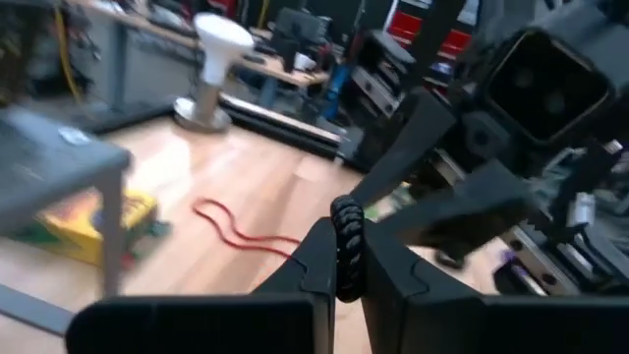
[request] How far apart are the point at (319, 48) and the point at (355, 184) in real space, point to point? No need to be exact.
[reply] 77 inches
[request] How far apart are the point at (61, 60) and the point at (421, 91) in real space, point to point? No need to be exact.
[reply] 118 inches
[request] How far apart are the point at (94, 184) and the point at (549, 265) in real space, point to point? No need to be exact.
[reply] 8 inches
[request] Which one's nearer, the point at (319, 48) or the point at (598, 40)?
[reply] The point at (598, 40)
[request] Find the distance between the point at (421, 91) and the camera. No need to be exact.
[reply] 6 inches
